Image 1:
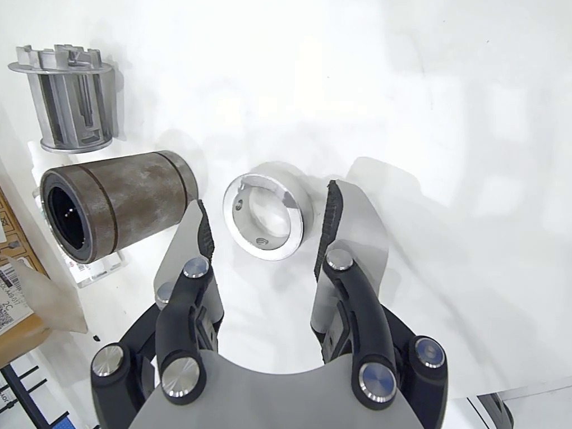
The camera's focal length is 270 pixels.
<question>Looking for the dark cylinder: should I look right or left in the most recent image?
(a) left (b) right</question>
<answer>(a)</answer>
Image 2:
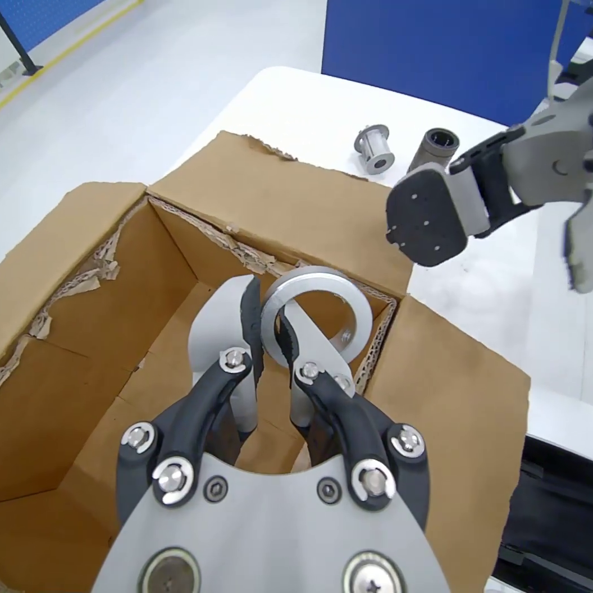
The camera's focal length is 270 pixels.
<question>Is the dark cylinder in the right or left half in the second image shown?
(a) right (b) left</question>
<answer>(a)</answer>
